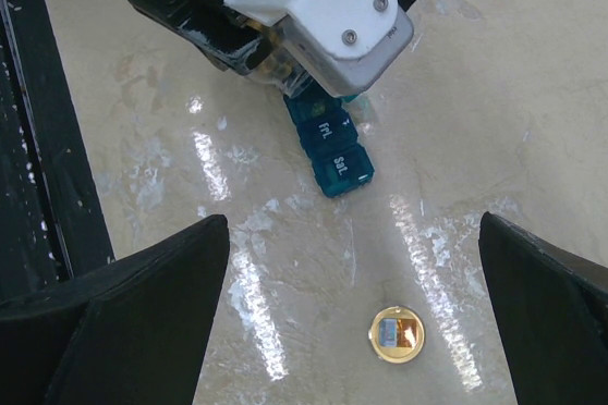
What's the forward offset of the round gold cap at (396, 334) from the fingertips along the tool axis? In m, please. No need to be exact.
Approximately 0.02 m.

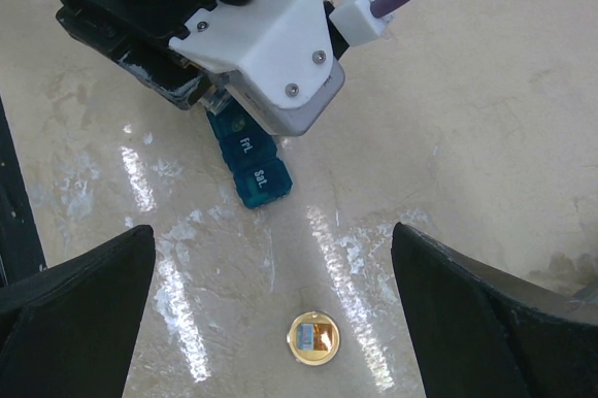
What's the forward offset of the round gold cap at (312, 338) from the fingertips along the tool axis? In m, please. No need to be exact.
Approximately 0.02 m.

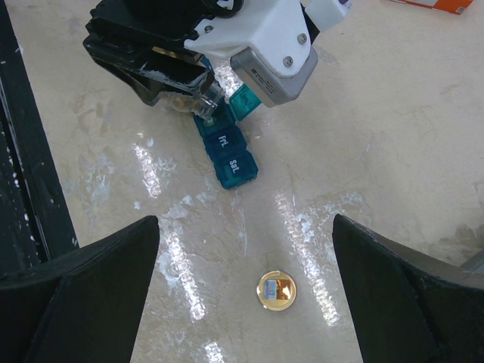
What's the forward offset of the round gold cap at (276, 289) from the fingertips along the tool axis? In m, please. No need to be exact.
Approximately 0.02 m.

